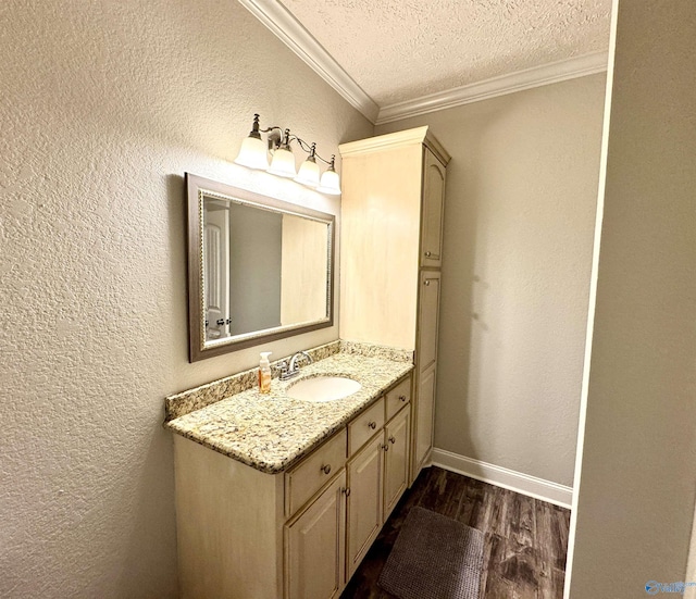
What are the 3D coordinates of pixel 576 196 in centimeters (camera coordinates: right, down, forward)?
(130, -58, 178)

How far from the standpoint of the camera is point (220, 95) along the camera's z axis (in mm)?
1253

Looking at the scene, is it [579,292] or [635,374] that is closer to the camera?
[635,374]

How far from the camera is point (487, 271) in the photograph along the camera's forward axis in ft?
6.71

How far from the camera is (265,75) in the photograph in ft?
4.71

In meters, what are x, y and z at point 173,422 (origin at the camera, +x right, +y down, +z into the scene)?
(-0.62, 0.44, 1.12)

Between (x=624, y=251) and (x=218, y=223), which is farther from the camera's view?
(x=218, y=223)

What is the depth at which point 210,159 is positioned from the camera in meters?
1.24

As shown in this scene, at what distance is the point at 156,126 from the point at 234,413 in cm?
105

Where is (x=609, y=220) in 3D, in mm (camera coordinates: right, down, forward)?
(502, -152, 604)

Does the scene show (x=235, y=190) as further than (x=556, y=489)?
No

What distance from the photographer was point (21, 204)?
31.3 inches

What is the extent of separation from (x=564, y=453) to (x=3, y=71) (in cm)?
286

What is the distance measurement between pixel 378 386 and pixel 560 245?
1.36 meters

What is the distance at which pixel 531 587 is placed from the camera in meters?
1.41

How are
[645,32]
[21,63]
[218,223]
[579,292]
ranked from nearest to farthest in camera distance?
1. [645,32]
2. [21,63]
3. [218,223]
4. [579,292]

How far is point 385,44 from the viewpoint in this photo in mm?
1610

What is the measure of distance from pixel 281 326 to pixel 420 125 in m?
1.71

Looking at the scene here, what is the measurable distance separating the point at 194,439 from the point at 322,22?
1.86 meters

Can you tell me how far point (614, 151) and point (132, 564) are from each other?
1.78 meters

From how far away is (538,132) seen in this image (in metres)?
1.86

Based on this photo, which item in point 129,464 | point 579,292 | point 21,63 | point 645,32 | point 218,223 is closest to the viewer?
point 645,32

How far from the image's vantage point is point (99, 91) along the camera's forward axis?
0.92 meters
